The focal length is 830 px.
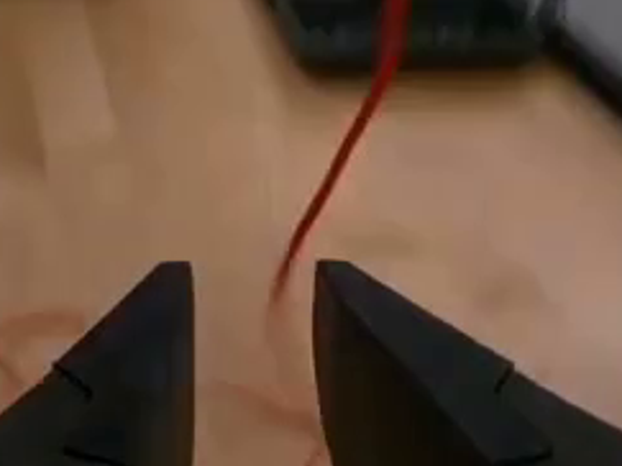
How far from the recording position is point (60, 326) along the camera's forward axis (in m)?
0.352

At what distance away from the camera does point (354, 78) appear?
1.767 ft

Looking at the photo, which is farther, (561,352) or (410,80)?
(410,80)

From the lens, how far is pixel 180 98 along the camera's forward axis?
49.7cm

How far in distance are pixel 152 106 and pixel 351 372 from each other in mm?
417

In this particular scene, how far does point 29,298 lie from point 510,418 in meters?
0.324

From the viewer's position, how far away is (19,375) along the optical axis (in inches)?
12.98

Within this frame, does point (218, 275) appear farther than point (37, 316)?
Yes

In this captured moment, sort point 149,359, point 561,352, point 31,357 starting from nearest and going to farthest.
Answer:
point 149,359
point 31,357
point 561,352

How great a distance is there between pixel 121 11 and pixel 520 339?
13.87 inches

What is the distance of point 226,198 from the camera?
1.415 feet

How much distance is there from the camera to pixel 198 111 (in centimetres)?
49.0

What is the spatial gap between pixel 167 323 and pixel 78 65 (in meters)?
0.462

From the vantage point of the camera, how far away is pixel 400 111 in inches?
20.35

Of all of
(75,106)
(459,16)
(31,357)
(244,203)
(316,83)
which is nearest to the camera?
(31,357)

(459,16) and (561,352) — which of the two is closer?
(561,352)

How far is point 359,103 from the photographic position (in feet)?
1.692

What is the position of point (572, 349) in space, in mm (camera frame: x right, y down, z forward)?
(110, 49, 389)

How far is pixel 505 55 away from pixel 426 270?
0.209m

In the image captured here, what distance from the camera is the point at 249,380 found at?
13.70 inches

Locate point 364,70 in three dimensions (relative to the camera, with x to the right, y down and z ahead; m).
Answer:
(0.033, -0.106, 0.545)

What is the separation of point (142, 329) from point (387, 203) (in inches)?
14.55

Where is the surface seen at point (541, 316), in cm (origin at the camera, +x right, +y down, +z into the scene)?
(10.1, 3.6, 40.1)
